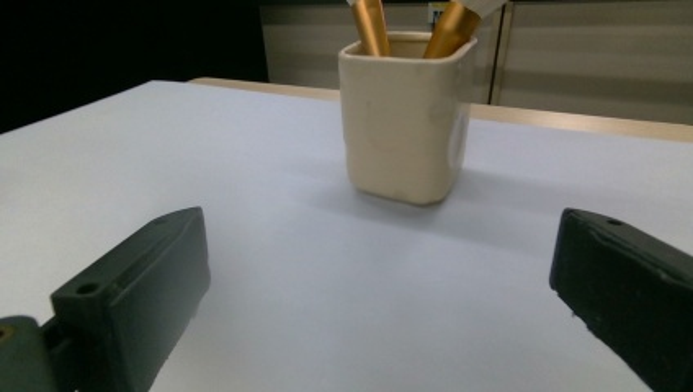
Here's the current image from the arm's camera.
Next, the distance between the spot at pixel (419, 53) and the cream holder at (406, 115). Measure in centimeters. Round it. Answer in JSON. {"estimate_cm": 8}
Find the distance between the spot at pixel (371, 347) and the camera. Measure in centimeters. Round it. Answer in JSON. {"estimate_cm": 18}
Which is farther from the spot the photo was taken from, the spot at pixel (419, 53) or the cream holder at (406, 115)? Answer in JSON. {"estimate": "spot at pixel (419, 53)"}
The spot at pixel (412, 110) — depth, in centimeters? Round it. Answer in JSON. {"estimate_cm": 22}
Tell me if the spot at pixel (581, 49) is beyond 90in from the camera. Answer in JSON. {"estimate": false}
